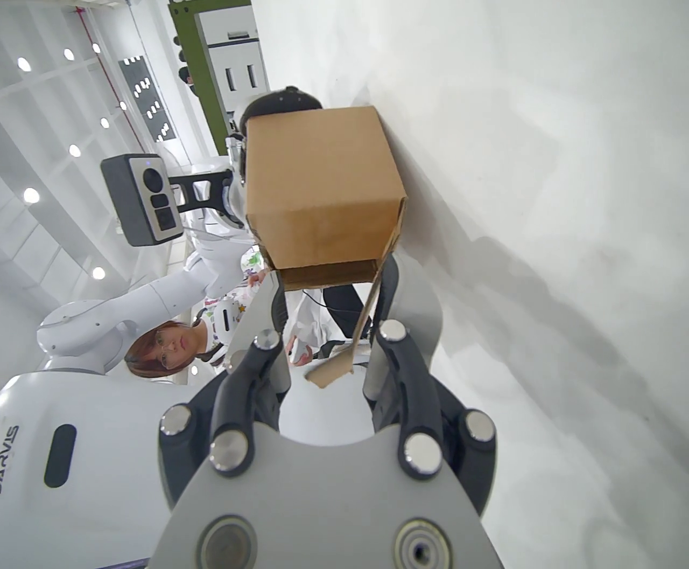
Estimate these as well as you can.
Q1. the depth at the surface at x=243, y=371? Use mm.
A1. 75

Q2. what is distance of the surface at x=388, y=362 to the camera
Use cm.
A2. 8.3

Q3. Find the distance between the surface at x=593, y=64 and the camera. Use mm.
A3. 53

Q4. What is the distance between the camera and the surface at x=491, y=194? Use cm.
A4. 9.9

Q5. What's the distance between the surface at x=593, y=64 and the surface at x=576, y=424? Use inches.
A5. 4.7

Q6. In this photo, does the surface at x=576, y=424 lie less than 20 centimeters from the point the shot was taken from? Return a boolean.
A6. True

